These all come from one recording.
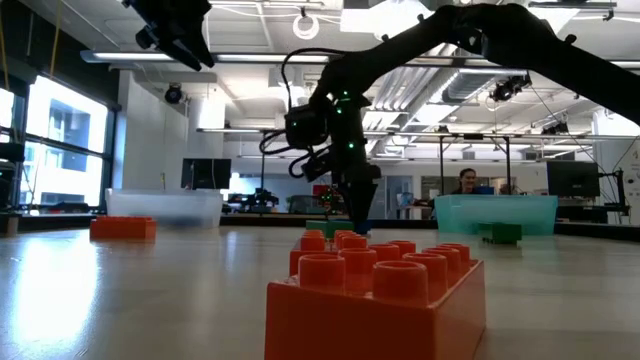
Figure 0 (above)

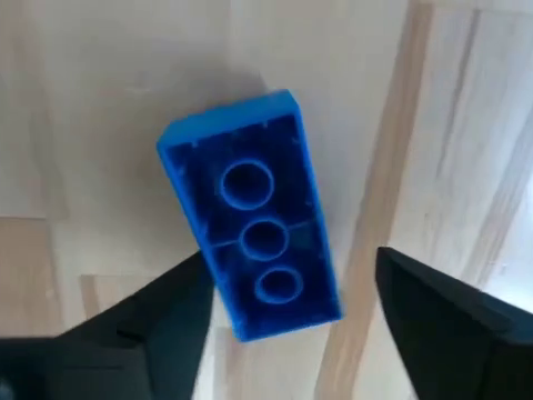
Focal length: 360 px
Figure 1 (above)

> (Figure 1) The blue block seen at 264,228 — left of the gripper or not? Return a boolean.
true
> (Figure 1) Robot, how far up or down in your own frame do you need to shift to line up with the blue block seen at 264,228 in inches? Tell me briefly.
Looks like 0.6 inches up.
